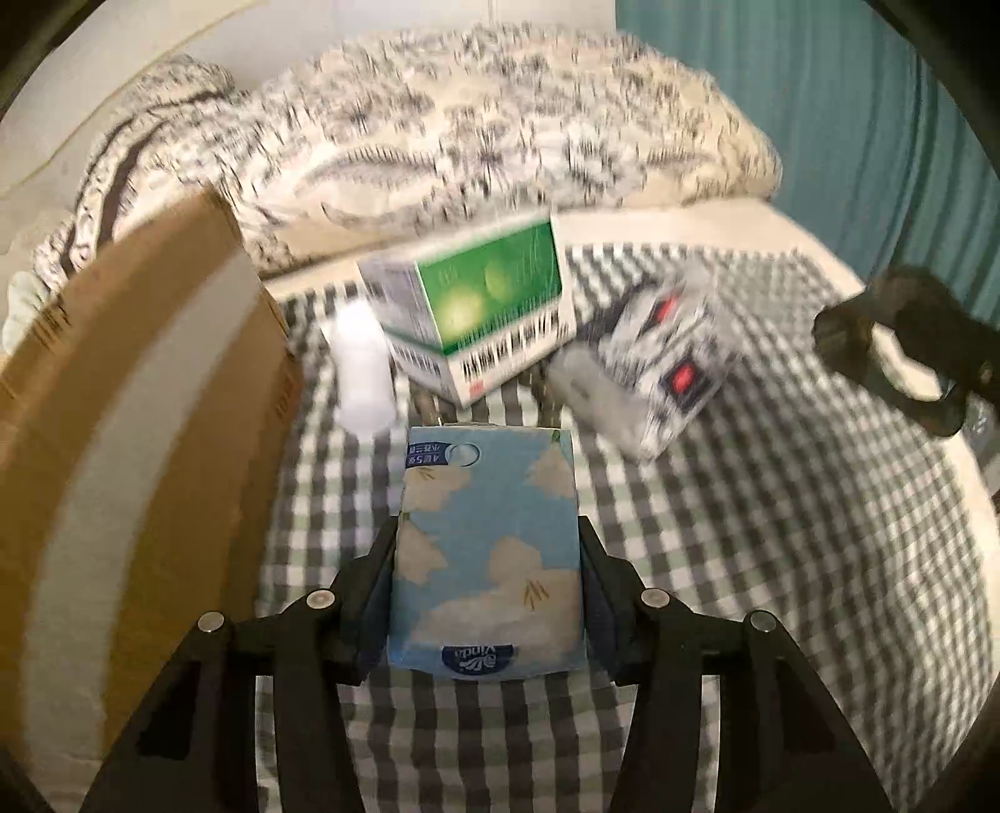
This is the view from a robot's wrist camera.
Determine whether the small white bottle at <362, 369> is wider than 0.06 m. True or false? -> False
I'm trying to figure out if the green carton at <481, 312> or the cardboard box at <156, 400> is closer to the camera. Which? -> The cardboard box
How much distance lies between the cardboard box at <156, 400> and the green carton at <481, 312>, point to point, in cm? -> 15 cm
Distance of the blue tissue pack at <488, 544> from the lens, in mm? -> 98 mm
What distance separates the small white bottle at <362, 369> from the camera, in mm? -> 213 mm
